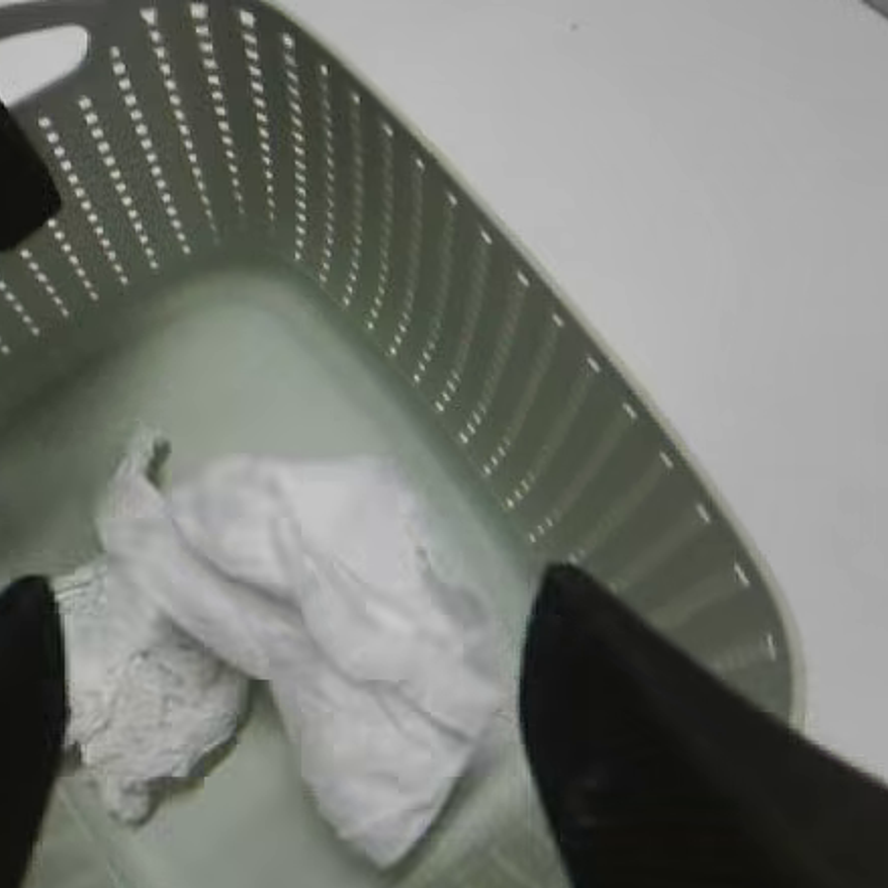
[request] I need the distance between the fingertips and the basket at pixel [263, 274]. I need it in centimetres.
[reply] 23.0 centimetres
